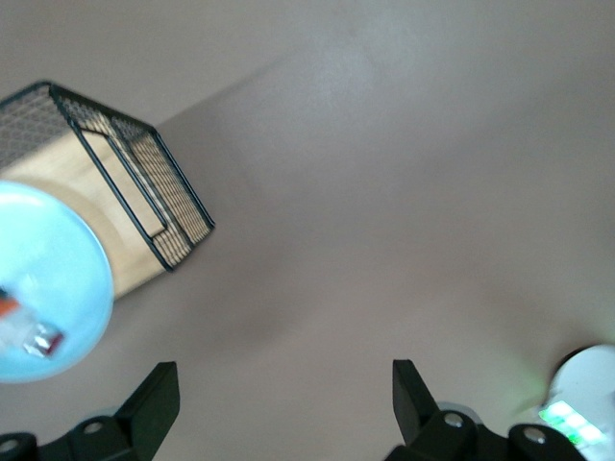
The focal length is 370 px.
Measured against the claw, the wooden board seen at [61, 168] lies left.
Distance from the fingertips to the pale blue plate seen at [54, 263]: 30 cm.
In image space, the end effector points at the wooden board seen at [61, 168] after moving up.
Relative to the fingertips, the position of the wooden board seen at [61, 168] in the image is higher.
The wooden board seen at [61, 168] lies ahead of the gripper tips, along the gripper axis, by 19 cm.
